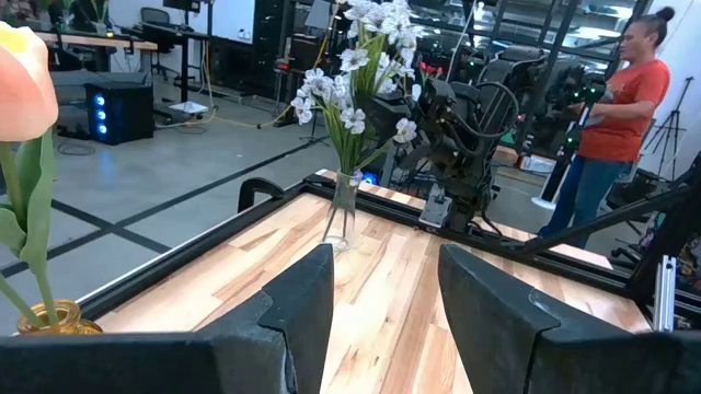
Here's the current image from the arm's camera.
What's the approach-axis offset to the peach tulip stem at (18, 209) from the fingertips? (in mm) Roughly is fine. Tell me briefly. Estimated 66 mm.
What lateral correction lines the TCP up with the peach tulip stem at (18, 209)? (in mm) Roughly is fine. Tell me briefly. About 178 mm left.
